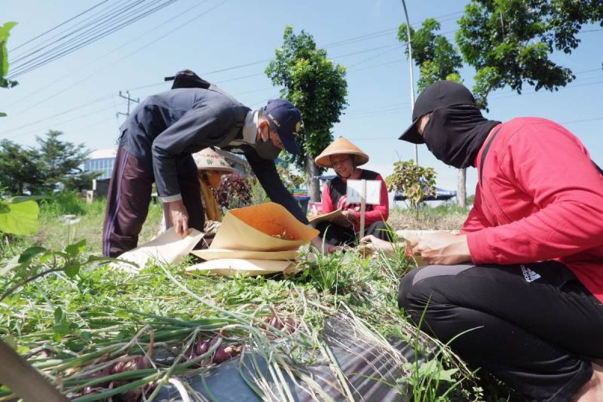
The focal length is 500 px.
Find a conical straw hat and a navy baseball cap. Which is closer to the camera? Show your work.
Conical straw hat: pixel (340, 150), depth ~ 337.9 cm
Navy baseball cap: pixel (434, 102), depth ~ 172.7 cm
Depths: 172.7 < 337.9
Answer: navy baseball cap
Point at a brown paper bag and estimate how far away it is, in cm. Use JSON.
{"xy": [243, 267], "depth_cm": 168.1}
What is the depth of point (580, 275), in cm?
145.8
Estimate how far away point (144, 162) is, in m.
2.306
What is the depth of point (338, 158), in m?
3.430
